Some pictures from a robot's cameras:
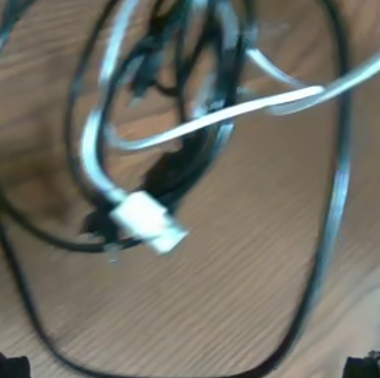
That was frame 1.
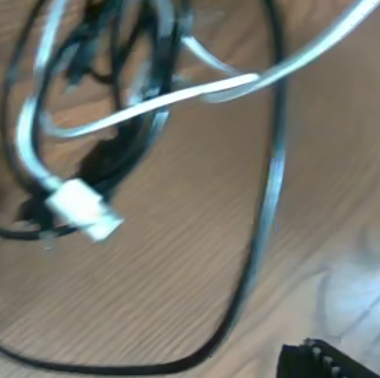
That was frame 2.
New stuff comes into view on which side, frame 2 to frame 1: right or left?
Left

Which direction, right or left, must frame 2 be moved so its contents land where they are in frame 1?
Right

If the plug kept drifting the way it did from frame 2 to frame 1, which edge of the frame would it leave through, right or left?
Right

